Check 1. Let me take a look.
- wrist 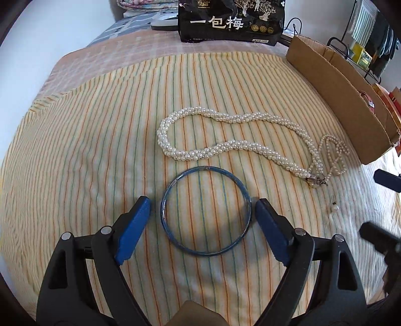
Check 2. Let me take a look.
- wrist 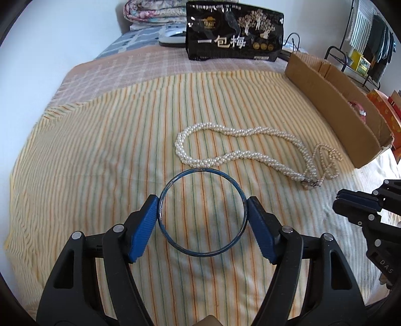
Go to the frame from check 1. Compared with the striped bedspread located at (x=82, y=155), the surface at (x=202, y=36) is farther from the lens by 11.4 cm.
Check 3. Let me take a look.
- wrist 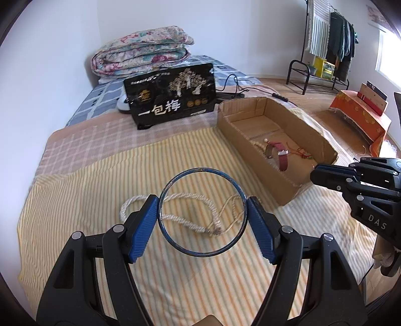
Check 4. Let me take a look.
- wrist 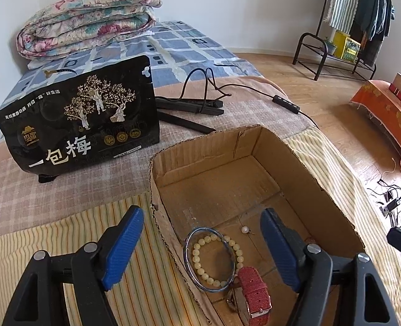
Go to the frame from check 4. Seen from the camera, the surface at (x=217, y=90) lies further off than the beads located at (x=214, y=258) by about 22.1 cm.
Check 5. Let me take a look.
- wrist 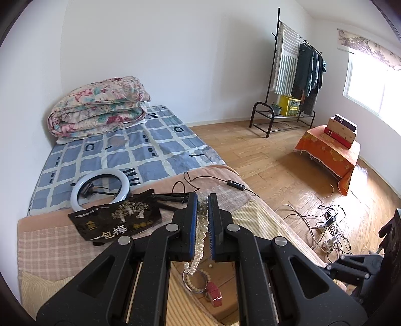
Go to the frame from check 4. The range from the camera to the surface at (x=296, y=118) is 38.1 cm.
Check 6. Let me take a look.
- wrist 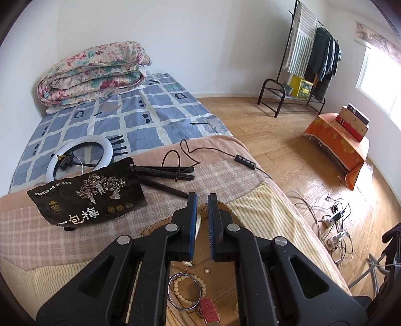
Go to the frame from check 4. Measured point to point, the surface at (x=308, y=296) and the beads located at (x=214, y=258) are 16.3 cm apart.
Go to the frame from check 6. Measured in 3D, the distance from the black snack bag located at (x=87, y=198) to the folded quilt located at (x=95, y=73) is 79.2 cm.
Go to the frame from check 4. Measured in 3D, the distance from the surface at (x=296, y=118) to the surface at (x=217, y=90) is 19.2 cm.
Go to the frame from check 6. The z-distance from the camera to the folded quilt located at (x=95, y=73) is 62.2 cm.
